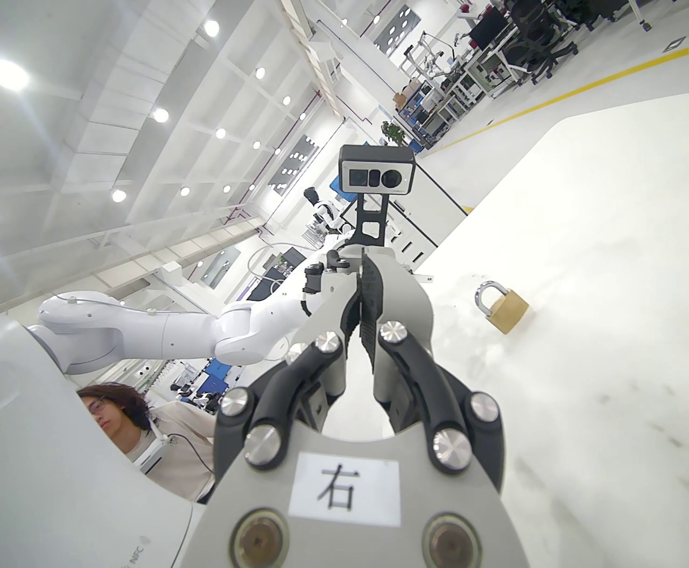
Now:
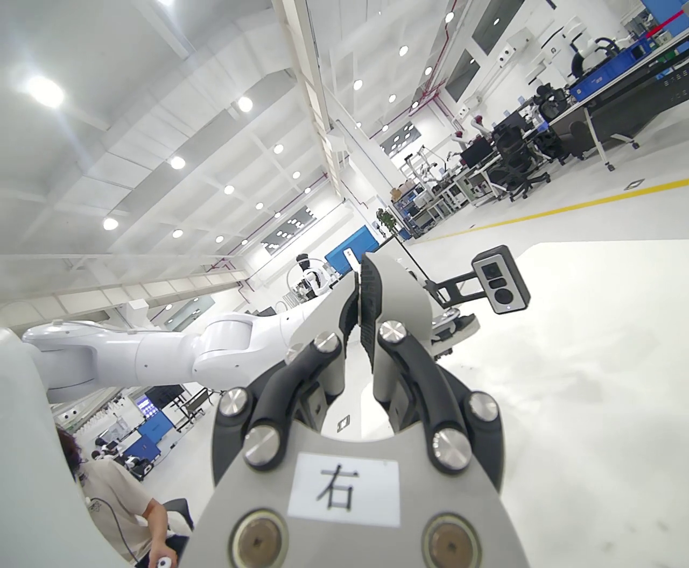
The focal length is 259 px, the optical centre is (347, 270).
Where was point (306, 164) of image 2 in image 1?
[295, 85]
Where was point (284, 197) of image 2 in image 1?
[280, 129]
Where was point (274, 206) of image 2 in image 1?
[271, 142]
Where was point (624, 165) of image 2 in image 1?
[661, 22]
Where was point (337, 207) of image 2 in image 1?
[338, 130]
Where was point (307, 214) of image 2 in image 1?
[308, 144]
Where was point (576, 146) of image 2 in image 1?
[606, 5]
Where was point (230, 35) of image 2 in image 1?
out of view
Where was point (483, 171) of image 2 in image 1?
[498, 51]
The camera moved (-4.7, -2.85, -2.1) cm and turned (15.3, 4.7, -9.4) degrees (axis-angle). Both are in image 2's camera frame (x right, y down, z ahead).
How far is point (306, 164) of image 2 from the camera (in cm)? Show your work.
Same point in image 1: (295, 85)
Lens distortion: small
With the camera's turn undone = (295, 85) rotated by (-15.3, -4.7, 9.4) degrees = (303, 166)
Shift in x = 303 - 306 = -3 px, too small to triangulate
Estimated depth ~ 573.8 cm
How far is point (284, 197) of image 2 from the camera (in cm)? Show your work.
Same point in image 1: (280, 129)
Lens distortion: small
With the camera's turn undone = (280, 129) rotated by (-15.3, -4.7, 9.4) degrees = (282, 197)
Shift in x = 282 - 284 = -2 px, too small to triangulate
Estimated depth ~ 616.5 cm
